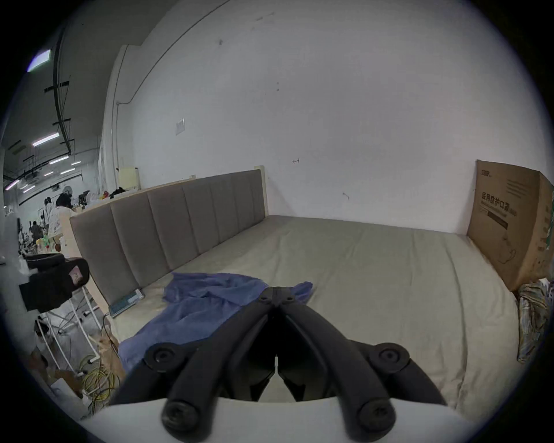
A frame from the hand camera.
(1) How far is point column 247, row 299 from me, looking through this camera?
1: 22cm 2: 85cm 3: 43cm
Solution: 3
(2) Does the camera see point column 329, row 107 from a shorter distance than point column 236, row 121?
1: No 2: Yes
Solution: 2
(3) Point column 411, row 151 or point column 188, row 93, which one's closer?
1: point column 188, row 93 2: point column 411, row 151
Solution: 2
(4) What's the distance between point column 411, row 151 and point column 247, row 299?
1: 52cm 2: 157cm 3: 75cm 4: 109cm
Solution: 4
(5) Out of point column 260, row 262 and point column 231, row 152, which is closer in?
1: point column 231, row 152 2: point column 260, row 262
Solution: 2
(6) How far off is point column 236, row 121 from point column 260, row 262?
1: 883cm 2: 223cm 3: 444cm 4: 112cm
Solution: 4
